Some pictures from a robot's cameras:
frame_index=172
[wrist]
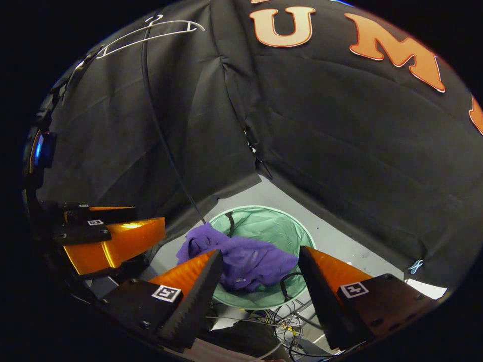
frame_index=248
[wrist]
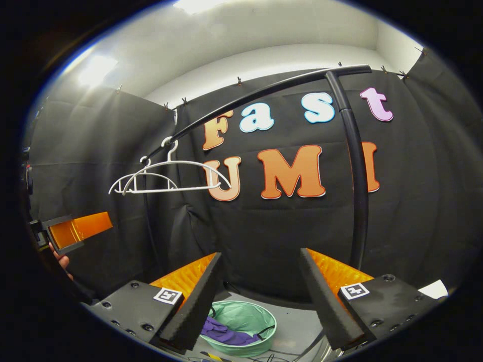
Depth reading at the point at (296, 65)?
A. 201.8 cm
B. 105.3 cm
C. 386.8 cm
B. 105.3 cm
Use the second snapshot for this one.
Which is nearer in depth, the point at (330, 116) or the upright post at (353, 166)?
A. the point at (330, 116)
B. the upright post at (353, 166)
B. the upright post at (353, 166)
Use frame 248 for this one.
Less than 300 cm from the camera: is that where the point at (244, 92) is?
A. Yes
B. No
A. Yes
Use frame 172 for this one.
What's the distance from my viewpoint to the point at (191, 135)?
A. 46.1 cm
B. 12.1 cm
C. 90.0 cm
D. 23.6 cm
C. 90.0 cm
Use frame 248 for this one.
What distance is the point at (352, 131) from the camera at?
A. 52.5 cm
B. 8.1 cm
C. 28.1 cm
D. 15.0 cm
D. 15.0 cm
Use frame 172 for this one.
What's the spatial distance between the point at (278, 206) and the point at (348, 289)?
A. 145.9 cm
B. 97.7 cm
B. 97.7 cm
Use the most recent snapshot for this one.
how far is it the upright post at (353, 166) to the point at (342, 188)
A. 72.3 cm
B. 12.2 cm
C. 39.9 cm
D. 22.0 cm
A. 72.3 cm
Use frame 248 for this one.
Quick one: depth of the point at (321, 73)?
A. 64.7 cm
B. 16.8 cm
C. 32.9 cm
B. 16.8 cm
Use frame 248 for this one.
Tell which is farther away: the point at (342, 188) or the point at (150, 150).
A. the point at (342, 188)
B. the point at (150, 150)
B. the point at (150, 150)
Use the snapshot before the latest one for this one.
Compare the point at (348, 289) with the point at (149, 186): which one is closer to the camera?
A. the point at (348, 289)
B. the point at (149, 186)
A. the point at (348, 289)
